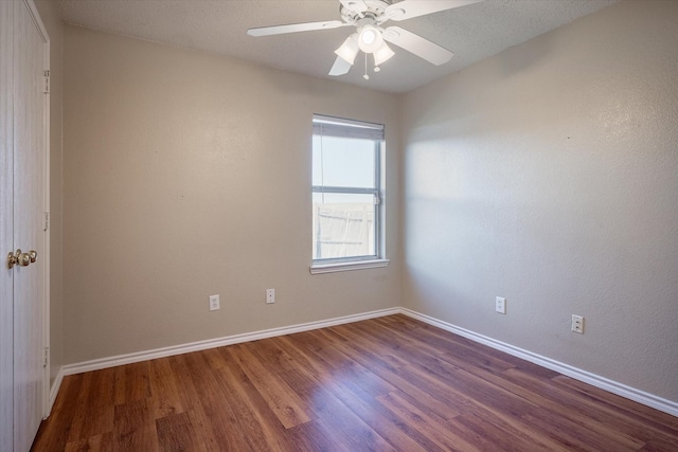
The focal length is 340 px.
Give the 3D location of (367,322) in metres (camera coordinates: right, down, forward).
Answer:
(0.28, 0.97, 3.42)

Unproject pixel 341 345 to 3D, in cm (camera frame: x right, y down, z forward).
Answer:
(2, 99, 281)

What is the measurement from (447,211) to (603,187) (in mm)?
1229

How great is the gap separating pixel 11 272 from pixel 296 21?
2.05 m

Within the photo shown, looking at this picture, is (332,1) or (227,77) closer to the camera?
(332,1)

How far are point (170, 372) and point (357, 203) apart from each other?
7.22 feet

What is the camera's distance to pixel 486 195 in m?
2.82

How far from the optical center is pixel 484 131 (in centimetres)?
282

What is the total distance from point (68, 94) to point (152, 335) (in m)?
1.76

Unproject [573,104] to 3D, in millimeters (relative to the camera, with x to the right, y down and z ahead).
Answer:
(1557, -809, 2246)

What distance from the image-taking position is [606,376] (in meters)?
2.12

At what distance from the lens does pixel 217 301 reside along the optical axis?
2773 millimetres

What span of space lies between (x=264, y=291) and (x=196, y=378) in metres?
0.90

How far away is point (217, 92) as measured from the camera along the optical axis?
8.95 ft

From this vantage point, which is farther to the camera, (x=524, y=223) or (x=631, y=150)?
(x=524, y=223)

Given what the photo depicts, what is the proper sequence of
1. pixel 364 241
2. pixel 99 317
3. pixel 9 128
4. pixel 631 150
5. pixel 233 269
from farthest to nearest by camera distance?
pixel 364 241 → pixel 233 269 → pixel 99 317 → pixel 631 150 → pixel 9 128

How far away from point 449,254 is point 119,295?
2717 mm

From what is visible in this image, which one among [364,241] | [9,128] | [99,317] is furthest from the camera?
[364,241]

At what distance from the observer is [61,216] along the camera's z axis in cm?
223

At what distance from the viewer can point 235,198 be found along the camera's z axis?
282 centimetres

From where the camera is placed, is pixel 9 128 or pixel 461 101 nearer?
pixel 9 128

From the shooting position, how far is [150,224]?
2.53m

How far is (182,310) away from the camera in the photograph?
8.70 feet
